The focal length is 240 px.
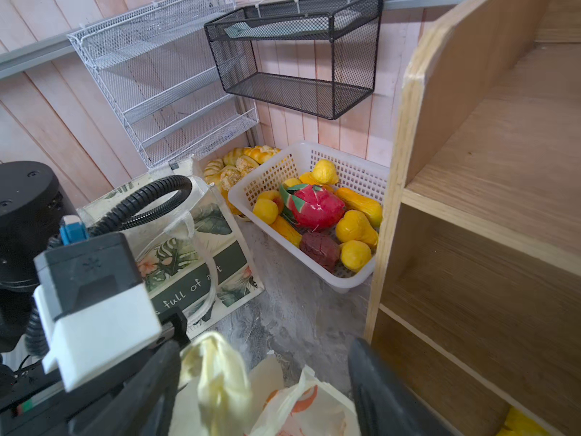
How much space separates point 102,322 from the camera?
0.080m

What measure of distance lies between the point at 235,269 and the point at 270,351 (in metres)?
0.143

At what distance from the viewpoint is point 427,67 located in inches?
4.80

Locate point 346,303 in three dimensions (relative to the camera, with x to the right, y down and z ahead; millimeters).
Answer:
(96, 144, 459)

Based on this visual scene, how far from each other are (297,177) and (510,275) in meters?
0.473

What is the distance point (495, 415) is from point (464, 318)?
16.8 centimetres

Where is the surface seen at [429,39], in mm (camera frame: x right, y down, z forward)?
(65, -80, 123)

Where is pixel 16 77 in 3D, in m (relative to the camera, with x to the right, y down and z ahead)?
(-0.528, -0.255, 0.403)

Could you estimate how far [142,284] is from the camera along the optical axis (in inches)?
3.66

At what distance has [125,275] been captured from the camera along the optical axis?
0.090 meters

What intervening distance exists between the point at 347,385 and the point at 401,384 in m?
0.361

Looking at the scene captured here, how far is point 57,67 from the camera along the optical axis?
1.430 ft

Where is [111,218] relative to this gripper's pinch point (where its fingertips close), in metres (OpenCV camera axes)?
(-0.077, -0.048, 0.018)

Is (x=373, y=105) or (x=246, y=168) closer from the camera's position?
(x=373, y=105)

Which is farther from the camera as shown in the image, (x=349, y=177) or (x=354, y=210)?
(x=349, y=177)

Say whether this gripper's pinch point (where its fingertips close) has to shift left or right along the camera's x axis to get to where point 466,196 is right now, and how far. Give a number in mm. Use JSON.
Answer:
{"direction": "right", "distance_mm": 115}

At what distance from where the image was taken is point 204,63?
1.864 feet

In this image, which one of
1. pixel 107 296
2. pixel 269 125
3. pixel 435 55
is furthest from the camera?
pixel 269 125

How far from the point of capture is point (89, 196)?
577 mm

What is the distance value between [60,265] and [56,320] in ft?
0.059

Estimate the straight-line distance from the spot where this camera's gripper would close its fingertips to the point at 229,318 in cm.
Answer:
40.9

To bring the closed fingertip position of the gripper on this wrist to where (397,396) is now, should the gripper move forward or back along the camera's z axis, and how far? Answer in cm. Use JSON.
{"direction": "back", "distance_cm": 2.5}

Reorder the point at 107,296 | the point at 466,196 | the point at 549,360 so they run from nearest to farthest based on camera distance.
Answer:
the point at 107,296 → the point at 466,196 → the point at 549,360

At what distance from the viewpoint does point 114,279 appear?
8.7cm

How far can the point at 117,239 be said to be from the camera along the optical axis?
94mm

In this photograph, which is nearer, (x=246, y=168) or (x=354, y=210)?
(x=354, y=210)

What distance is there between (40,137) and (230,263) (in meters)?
0.501
